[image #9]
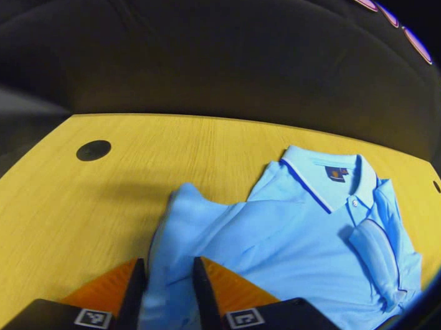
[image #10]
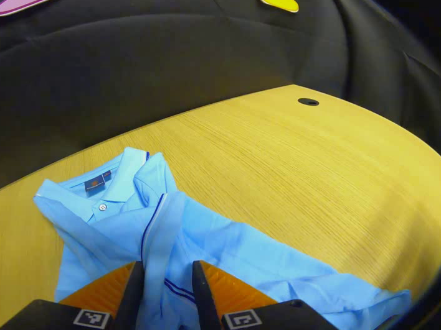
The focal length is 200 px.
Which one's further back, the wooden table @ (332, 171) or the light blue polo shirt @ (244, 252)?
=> The wooden table
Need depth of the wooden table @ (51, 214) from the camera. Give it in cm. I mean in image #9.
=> About 14.2 centimetres
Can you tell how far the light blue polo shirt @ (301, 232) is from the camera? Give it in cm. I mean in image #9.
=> About 17.7 centimetres
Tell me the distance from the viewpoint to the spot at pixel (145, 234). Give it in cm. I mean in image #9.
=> About 15.3 centimetres
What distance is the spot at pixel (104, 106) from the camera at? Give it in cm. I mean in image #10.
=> About 27.1 centimetres
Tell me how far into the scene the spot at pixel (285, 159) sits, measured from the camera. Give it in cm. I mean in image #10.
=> About 25.8 centimetres
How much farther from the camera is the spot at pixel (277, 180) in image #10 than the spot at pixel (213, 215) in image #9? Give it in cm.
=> 4.7 centimetres
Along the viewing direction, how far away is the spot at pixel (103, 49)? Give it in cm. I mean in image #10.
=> About 20.5 centimetres
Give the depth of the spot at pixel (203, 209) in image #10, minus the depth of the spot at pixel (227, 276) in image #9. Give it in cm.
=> 7.8 centimetres
